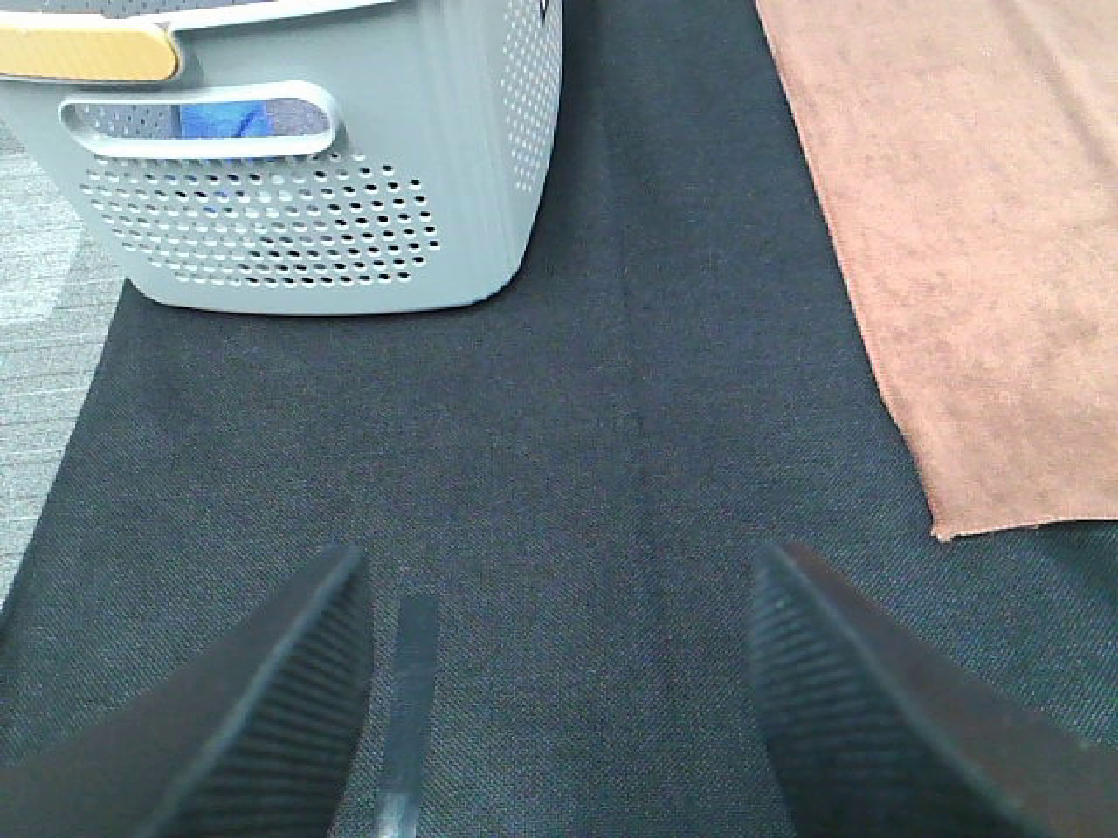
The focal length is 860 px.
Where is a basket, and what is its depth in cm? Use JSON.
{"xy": [331, 175], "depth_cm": 37.9}
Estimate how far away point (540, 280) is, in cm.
46.7
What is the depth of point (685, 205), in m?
0.493
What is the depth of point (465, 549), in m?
0.376
